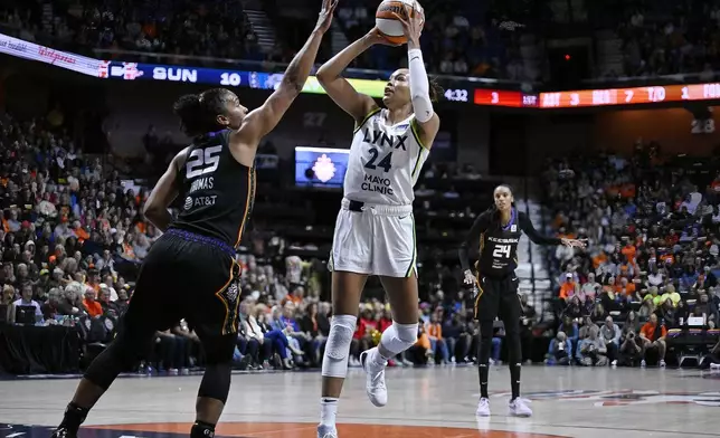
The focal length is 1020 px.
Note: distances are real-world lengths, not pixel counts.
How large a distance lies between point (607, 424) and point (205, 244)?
161 inches

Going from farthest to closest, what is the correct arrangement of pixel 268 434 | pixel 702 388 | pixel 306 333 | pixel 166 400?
pixel 306 333 → pixel 702 388 → pixel 166 400 → pixel 268 434

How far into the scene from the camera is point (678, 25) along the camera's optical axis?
3066 cm

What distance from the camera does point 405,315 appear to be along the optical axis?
652 cm

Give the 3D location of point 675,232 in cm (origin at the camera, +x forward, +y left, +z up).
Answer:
(2588, -804, -36)

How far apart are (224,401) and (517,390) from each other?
4561mm

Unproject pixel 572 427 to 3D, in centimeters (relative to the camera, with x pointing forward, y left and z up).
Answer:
(754, -158, -155)

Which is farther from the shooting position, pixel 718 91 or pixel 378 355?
pixel 718 91

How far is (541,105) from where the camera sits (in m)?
30.1

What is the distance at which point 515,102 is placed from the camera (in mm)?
29781

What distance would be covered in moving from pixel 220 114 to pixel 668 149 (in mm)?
28390

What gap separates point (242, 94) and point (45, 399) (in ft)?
62.0

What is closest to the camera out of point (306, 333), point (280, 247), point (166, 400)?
point (166, 400)

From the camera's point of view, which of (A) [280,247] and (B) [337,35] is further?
(B) [337,35]

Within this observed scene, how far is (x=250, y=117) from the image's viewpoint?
17.1 feet

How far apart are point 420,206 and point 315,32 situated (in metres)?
22.5

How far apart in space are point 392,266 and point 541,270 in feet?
73.5

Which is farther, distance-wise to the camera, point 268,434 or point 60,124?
point 60,124

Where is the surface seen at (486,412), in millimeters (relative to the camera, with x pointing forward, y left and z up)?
(8750, -1092, -1669)

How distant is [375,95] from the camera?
27.8m

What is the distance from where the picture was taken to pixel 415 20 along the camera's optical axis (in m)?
6.27

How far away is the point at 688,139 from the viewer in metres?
31.6

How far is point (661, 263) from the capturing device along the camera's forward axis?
24.6 m
